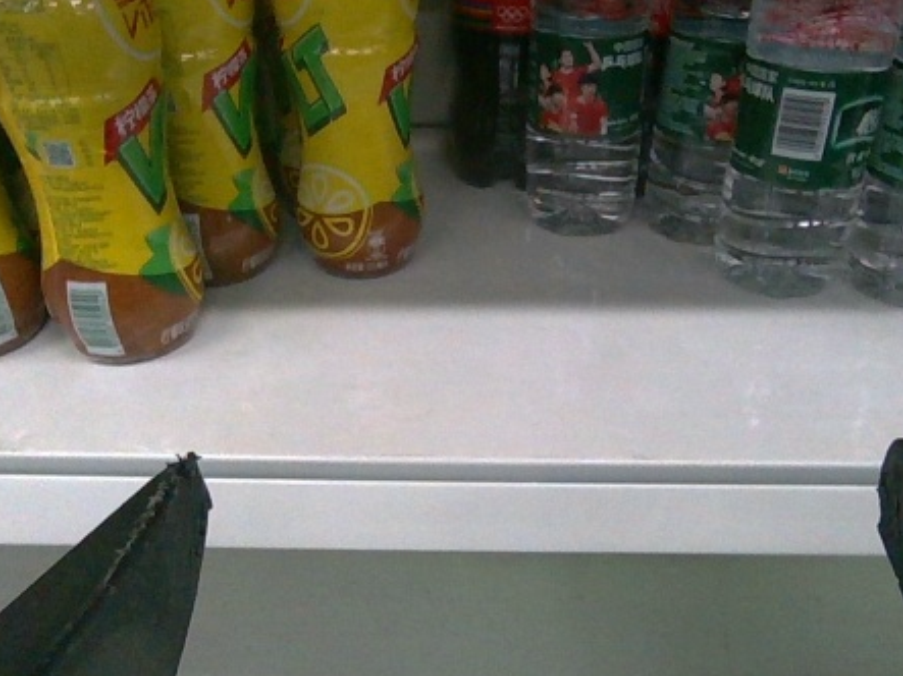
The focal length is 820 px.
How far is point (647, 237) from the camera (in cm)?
47.9
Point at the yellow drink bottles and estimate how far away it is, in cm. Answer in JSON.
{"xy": [102, 108], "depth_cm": 30.4}
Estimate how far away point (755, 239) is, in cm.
40.6
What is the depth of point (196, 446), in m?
0.318
